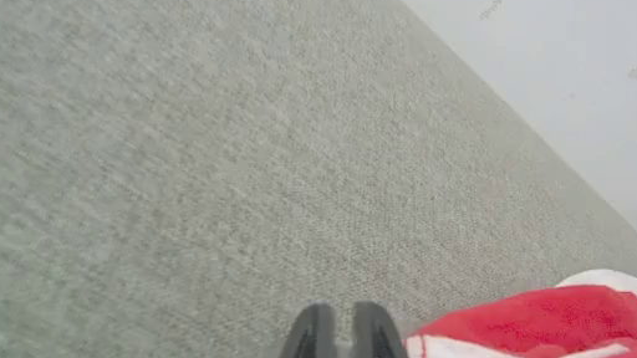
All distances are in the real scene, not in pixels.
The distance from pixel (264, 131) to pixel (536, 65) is 16in.
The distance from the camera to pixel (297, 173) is 6in.
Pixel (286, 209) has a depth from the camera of 6in.
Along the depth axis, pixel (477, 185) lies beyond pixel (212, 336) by 4in.
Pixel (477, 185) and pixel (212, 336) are 5in apart.
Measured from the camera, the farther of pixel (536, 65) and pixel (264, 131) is pixel (536, 65).
